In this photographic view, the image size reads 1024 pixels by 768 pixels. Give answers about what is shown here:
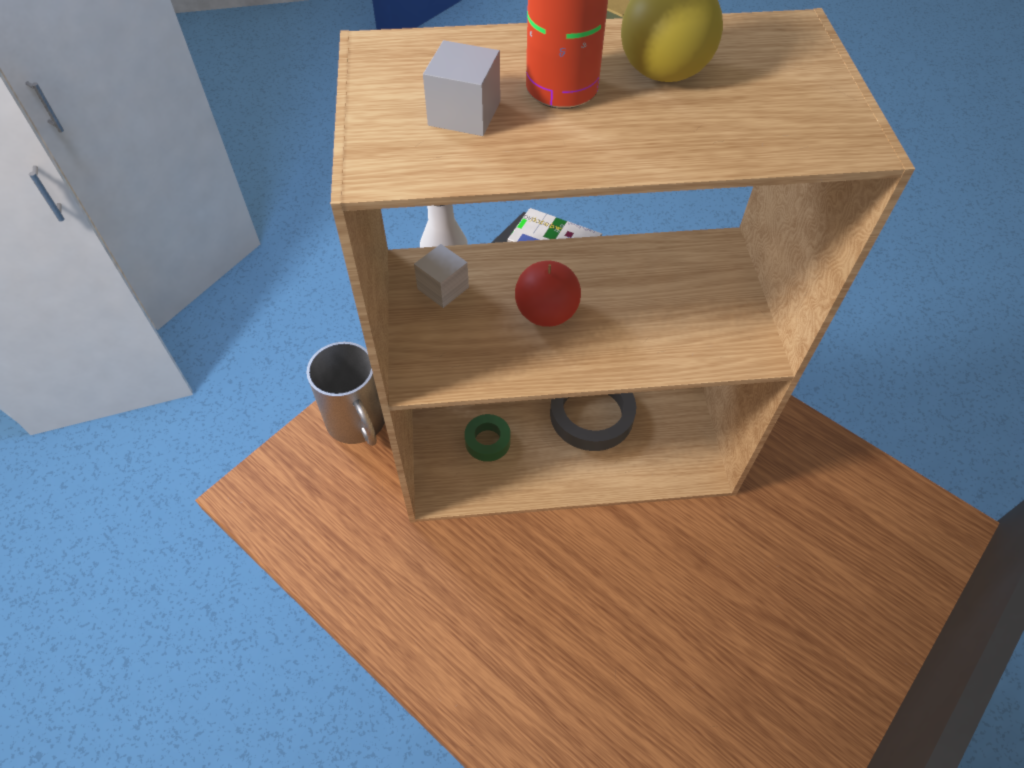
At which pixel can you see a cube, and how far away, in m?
(462, 87), 0.510 m

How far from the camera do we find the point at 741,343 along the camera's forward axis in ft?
2.439

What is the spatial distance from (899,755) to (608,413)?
0.472 metres

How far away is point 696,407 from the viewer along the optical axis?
0.991 meters

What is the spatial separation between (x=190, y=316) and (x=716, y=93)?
1.846 metres

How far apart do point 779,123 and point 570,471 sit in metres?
0.501

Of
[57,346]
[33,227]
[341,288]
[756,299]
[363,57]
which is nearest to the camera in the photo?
[363,57]

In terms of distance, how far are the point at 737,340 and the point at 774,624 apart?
1.069 ft

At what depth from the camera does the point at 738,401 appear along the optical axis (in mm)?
876

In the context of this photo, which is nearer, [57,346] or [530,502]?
[530,502]

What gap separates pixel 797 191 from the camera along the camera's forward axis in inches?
27.01

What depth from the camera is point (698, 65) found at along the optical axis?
21.49 inches

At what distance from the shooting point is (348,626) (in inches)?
32.96

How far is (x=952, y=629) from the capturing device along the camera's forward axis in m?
0.802

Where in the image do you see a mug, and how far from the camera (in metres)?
(351, 407), 0.900 metres

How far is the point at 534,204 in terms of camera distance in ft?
7.735

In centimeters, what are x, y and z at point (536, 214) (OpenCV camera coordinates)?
(3.1, -21.1, 96.3)

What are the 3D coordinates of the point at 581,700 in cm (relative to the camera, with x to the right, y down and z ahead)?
(7.2, 32.6, 79.6)

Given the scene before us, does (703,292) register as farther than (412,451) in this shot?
No
